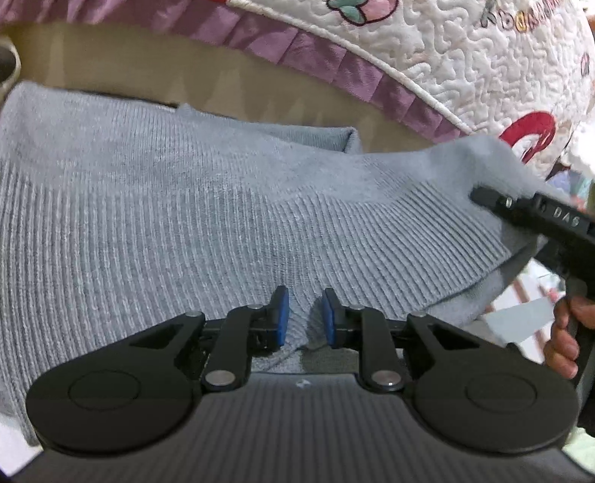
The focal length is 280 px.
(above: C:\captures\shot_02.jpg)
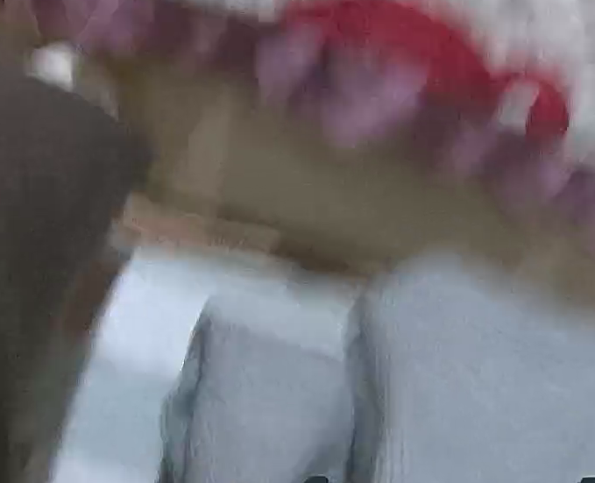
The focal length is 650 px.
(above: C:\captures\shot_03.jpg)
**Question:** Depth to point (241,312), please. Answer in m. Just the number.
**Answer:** 0.352

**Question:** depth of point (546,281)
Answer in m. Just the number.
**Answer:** 0.407

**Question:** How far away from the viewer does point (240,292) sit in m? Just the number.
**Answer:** 0.367

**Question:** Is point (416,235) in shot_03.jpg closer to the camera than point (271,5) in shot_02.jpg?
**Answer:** No

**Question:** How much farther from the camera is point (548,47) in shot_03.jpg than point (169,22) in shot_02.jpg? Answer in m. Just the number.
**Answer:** 0.142

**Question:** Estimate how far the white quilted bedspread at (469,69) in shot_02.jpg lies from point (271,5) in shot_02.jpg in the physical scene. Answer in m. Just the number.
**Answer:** 0.263

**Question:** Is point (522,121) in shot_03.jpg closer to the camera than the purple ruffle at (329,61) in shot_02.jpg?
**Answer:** No

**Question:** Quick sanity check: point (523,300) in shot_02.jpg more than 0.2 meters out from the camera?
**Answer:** Yes

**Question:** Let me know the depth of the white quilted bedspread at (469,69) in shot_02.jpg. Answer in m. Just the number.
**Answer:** 0.273

